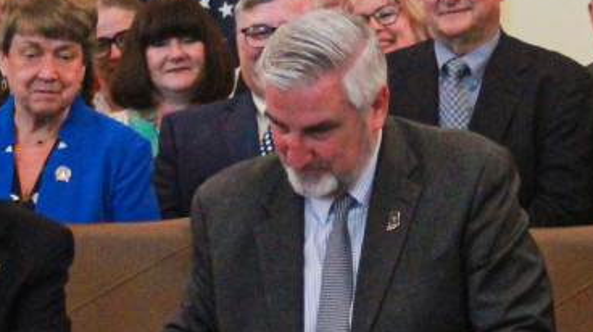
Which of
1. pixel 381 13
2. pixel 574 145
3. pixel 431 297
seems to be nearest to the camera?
pixel 431 297

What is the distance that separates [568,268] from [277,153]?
821mm

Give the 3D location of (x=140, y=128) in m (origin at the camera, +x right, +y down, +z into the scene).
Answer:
(-0.51, -0.12, 5.51)

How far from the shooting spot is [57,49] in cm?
507

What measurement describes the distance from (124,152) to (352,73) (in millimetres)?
1501

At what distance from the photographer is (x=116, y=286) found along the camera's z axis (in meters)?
4.52

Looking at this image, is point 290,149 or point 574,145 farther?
point 574,145

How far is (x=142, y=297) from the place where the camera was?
4.50m

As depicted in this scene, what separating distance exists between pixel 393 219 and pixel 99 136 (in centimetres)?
157

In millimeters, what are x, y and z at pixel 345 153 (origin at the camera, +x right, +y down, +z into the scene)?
(108, -27, 3656)

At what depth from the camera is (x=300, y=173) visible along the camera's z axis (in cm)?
367

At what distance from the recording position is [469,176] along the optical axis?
12.1 ft

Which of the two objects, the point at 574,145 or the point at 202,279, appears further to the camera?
the point at 574,145

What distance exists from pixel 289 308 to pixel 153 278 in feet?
2.98

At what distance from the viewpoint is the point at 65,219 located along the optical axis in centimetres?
492

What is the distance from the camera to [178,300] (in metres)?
4.47

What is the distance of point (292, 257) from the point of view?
371cm

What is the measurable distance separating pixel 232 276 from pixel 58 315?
47 centimetres

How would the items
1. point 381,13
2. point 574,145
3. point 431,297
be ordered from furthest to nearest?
1. point 381,13
2. point 574,145
3. point 431,297

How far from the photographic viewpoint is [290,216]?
3.75 m

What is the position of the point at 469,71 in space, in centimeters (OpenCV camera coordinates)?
(52, -28, 498)

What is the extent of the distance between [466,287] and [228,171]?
0.67m

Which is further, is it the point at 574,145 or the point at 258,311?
the point at 574,145
